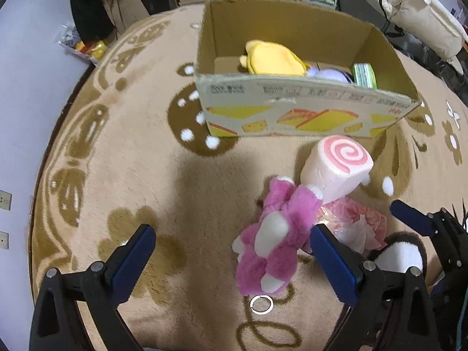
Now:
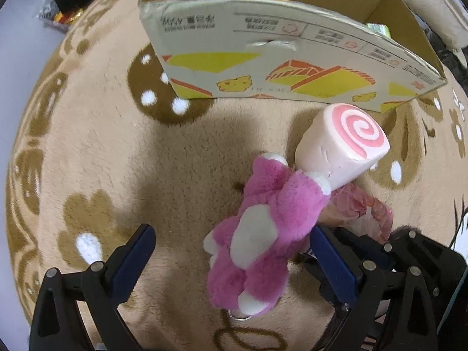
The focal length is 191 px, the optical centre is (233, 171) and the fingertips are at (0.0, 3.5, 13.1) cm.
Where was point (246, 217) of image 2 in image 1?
[265, 221]
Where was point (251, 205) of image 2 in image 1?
[269, 213]
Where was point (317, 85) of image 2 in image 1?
[314, 123]
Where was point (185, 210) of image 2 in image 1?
[217, 221]
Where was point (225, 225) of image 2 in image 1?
[249, 229]
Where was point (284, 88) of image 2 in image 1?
[290, 128]
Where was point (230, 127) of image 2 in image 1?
[251, 158]
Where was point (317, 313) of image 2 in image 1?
[327, 310]
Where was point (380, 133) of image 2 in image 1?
[364, 154]
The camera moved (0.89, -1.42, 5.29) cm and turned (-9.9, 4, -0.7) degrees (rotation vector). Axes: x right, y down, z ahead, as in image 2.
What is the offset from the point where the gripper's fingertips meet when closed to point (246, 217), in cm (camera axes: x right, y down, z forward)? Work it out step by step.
In image 1: (265, 221)
Lens distortion: small
Corrected for the turn = (265, 221) rotated by (9.9, -4, 0.7) degrees = (250, 187)
Shift in y = 187 - 217 = -30 px
Pixels from centre = 187 - 171 = 16 px
Depth = (focal length · move down - pixels from centre · move ahead) / shift = (191 · (-1.42) - 16 · 5.29) / (-30) = (-271.22 - 84.64) / (-30) = -355.86 / (-30) = 11.9 cm
Right of the camera = (x - centre x) · depth / focal length = (246 - 233) · 11.9 / 191 = 0.8 cm
Down from the camera = (y - centre y) · depth / focal length = (217 - 171) · 11.9 / 191 = 2.9 cm
Offset = (right, down, depth) - fingertips = (0.8, 2.9, 11.9) - (0.0, 3.5, 13.1) = (0.8, -0.6, -1.2) cm
Between the fingers? yes
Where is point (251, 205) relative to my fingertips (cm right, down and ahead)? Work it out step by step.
In image 1: (269, 213)
Lens distortion: small
Corrected for the turn = (269, 213) rotated by (9.9, -4, 0.7) degrees = (254, 179)
Shift in y = 179 - 205 = -26 px
Pixels from centre = 179 - 171 = 8 px
Depth = (focal length · move down - pixels from centre · move ahead) / shift = (191 · (-1.42) - 8 · 5.29) / (-26) = (-271.22 - 42.32) / (-26) = -313.54 / (-26) = 12.1 cm
Right of the camera = (x - centre x) · depth / focal length = (251 - 233) · 12.1 / 191 = 1.1 cm
Down from the camera = (y - centre y) · depth / focal length = (205 - 171) · 12.1 / 191 = 2.2 cm
Offset = (right, down, depth) - fingertips = (1.1, 2.2, 12.1) - (0.0, 3.5, 13.1) = (1.1, -1.3, -1.0) cm
Between the fingers? maybe
